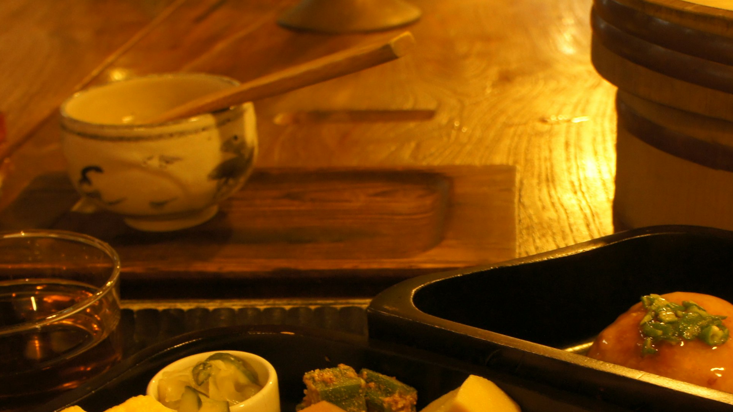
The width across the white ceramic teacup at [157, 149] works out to 8.3 cm.
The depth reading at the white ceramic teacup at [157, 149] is 49.4 cm.
